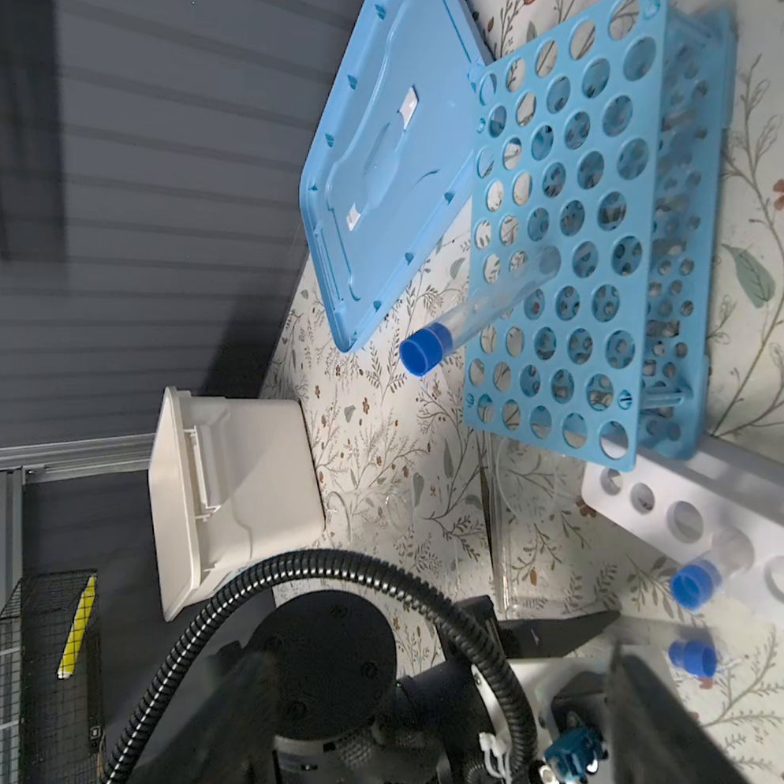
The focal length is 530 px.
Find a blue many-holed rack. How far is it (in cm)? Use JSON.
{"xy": [606, 104], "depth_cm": 24.6}
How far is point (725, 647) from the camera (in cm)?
27.2
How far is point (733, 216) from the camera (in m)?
0.259
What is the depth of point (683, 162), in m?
0.265
